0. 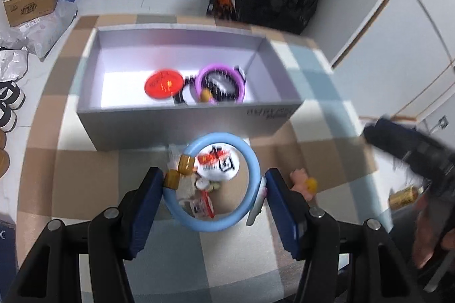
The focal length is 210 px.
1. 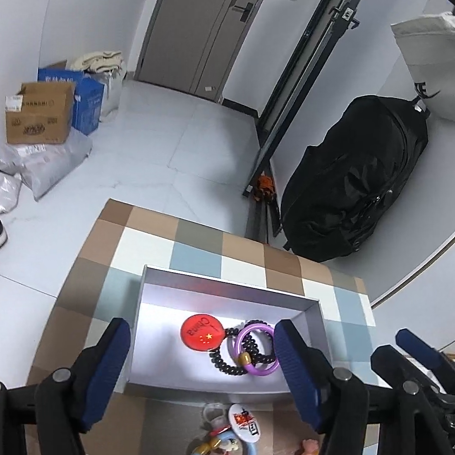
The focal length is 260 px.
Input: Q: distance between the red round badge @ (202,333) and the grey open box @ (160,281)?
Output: 6.7cm.
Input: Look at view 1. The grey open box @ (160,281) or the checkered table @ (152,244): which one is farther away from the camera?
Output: The checkered table.
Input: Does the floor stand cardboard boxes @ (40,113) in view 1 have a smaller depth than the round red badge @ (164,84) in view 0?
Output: No.
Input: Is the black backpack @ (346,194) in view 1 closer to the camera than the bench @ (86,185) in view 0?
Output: No.
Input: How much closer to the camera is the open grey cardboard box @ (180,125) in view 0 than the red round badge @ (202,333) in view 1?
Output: 8.3cm.
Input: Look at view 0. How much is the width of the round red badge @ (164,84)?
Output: 4.3cm.
